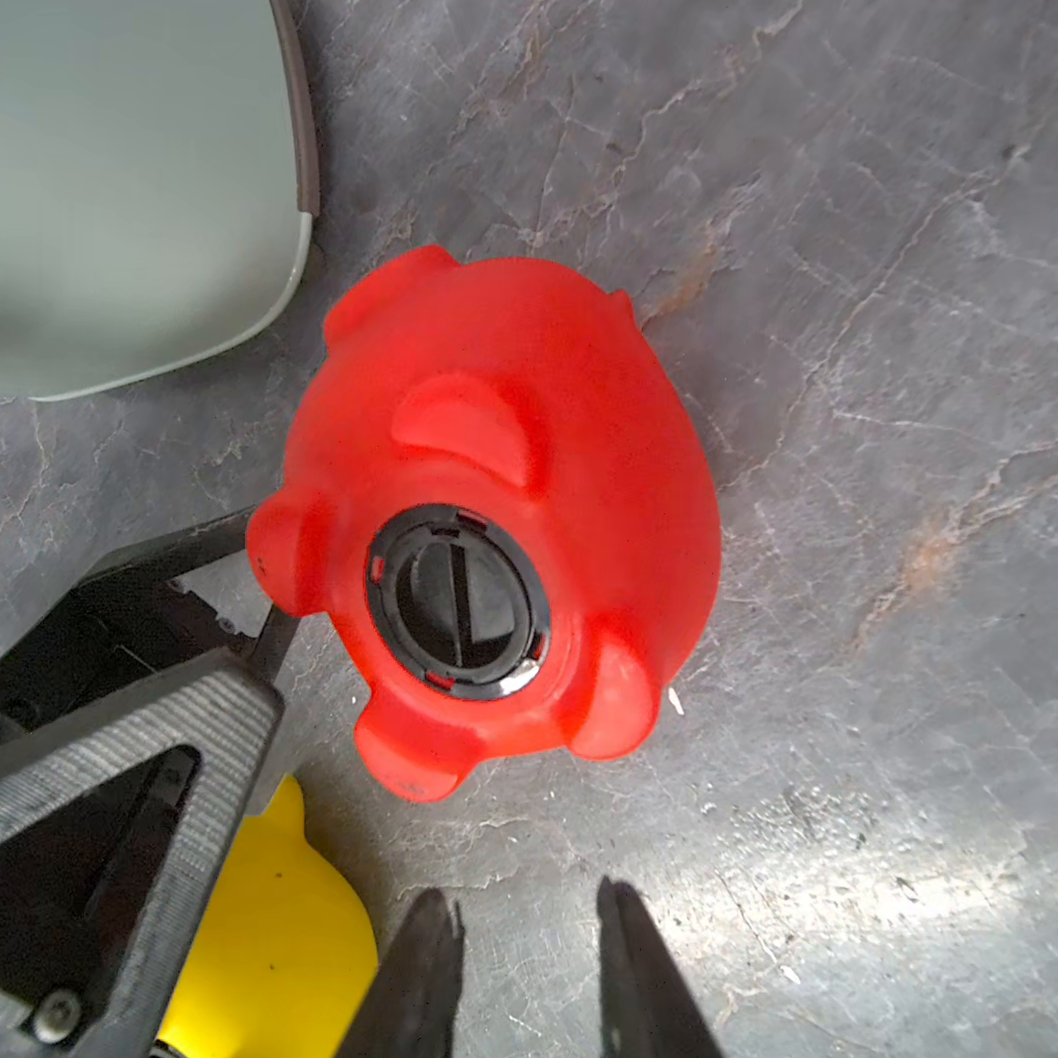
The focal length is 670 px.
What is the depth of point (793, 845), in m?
0.210
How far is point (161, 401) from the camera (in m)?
0.322
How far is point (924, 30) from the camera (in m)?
0.165
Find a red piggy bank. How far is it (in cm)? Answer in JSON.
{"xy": [494, 522], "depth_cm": 13.1}
